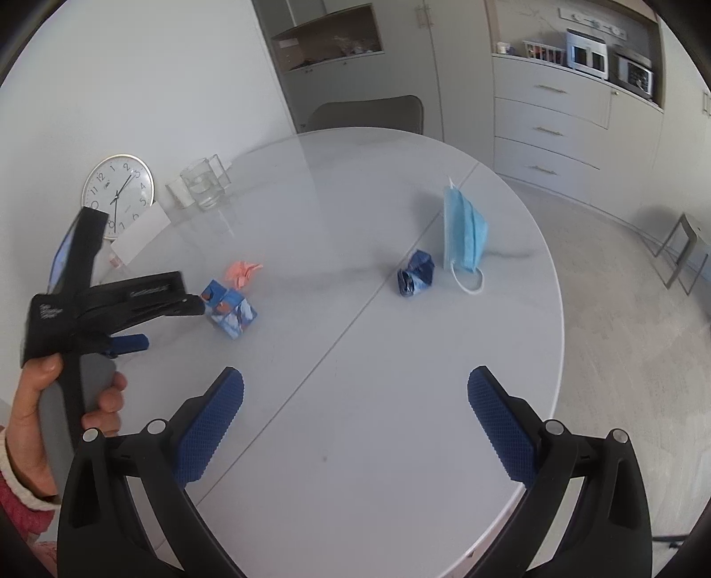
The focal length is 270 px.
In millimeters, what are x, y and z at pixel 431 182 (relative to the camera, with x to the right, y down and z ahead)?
(144, -207, 469)

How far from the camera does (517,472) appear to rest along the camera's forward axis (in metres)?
0.060

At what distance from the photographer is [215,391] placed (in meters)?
0.087

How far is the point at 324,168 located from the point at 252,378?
19.70 inches

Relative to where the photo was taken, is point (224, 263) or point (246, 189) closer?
point (224, 263)

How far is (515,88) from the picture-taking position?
1125 mm

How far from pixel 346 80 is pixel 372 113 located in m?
1.614

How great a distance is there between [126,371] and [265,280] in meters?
0.312

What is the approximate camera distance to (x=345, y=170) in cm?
56.8

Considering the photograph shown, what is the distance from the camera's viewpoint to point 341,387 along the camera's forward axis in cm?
26.8

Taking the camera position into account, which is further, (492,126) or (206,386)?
(492,126)

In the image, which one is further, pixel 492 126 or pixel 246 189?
pixel 492 126

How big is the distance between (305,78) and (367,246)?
2535 millimetres

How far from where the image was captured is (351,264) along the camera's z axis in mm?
376

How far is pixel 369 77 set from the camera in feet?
5.438

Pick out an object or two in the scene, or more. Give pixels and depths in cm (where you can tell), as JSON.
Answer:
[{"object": "carton", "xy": [231, 313], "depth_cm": 32.6}, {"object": "stool", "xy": [685, 248]}, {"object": "grey chair", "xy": [368, 111], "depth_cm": 74.3}, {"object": "glass", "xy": [202, 187]}, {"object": "light blue face mask", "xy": [465, 235], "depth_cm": 31.6}, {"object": "wall clock", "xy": [118, 193]}]

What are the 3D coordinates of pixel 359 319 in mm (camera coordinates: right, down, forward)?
(5, 30, 316)

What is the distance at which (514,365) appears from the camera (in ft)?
0.783
